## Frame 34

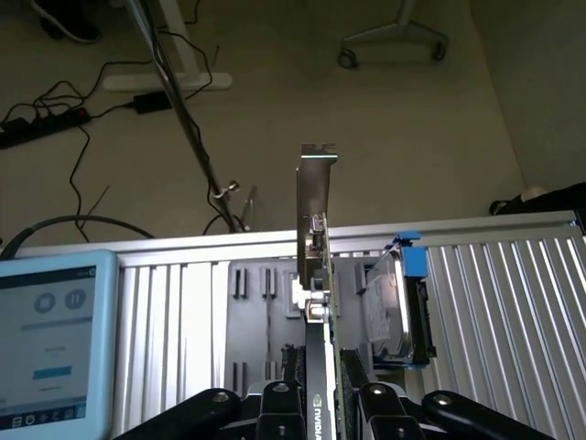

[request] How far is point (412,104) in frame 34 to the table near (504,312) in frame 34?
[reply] Approx. 1.34 m
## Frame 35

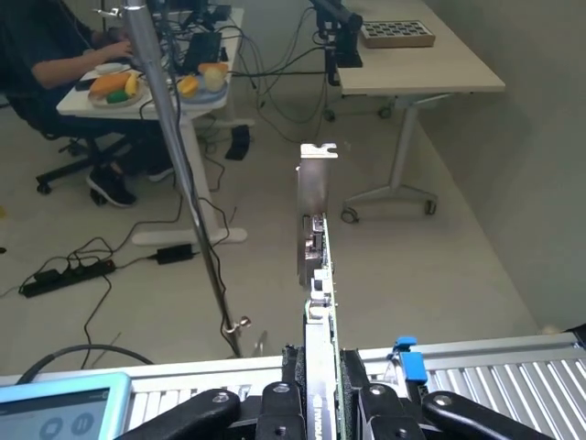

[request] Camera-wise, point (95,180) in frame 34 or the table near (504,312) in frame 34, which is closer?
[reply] The table near (504,312) in frame 34
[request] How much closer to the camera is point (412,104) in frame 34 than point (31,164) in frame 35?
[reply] 0.69 m
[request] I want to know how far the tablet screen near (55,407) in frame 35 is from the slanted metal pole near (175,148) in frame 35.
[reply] Approx. 0.34 m
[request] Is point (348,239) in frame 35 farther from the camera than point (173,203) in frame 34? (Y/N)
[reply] Y
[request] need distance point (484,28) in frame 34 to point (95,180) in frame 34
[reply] Approx. 1.86 m
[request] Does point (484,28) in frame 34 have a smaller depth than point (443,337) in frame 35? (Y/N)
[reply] N
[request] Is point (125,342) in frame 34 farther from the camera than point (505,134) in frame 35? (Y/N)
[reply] N
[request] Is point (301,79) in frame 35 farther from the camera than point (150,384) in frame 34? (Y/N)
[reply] Y
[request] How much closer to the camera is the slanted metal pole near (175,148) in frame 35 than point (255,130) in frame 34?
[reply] 1.13 m
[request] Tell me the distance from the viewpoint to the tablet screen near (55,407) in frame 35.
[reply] Approx. 0.43 m
